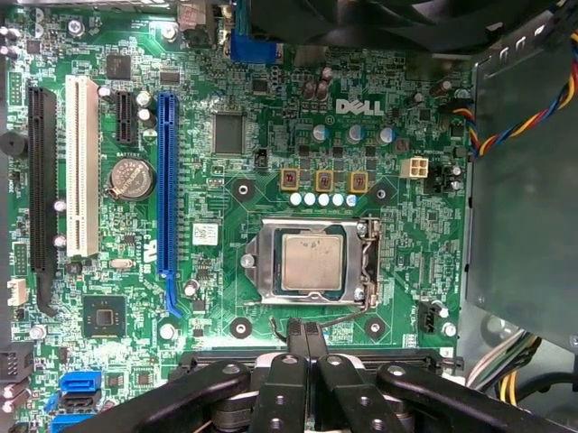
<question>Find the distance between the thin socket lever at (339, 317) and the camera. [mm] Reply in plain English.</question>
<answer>In this image, the depth of the thin socket lever at (339, 317) is roughly 200 mm.</answer>
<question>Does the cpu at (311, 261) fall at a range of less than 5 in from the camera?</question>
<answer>No.</answer>
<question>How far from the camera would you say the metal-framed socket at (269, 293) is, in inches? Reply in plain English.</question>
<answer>From the lens, the metal-framed socket at (269, 293) is about 7.6 in away.</answer>
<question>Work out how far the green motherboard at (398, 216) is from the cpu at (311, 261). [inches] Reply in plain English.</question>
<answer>The straight-line distance between the green motherboard at (398, 216) and the cpu at (311, 261) is 2.2 in.</answer>
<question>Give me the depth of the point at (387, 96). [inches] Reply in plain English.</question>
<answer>The point at (387, 96) sits 7.7 in from the camera.</answer>
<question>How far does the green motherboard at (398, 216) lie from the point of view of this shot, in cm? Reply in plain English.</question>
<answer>The green motherboard at (398, 216) is at a depth of 20.0 cm.</answer>
